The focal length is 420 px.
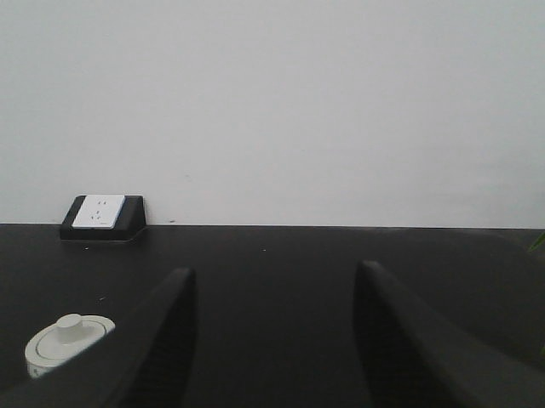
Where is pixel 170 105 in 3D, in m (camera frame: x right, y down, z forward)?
(-0.204, -0.170, 0.849)

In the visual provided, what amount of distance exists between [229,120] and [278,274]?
33.5 centimetres

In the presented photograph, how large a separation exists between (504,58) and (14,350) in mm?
900

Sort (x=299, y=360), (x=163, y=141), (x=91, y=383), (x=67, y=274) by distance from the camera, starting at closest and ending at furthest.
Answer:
(x=91, y=383) < (x=299, y=360) < (x=67, y=274) < (x=163, y=141)

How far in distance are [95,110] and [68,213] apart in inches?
8.83

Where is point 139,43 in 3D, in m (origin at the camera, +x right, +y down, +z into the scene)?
(-0.255, -0.282, 0.816)

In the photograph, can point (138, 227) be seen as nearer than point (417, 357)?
No

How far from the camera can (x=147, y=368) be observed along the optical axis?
2.99 inches

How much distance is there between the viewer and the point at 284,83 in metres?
0.814

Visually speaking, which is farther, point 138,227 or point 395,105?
point 138,227

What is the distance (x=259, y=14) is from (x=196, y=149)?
0.948 feet

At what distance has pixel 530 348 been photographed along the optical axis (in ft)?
1.664

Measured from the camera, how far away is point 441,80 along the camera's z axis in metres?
0.792

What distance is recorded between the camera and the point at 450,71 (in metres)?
0.787

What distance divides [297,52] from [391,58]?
174mm

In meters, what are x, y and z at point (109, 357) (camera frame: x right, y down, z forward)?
(-0.029, 0.030, 0.076)

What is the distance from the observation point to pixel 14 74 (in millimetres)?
862

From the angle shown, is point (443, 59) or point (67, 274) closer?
point (67, 274)

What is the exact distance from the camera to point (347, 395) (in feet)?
1.436

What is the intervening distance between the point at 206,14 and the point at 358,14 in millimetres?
278

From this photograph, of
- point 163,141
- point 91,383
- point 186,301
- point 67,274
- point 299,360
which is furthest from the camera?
point 163,141

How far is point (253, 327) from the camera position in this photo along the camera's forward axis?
0.555 meters

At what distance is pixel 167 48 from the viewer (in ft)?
2.670
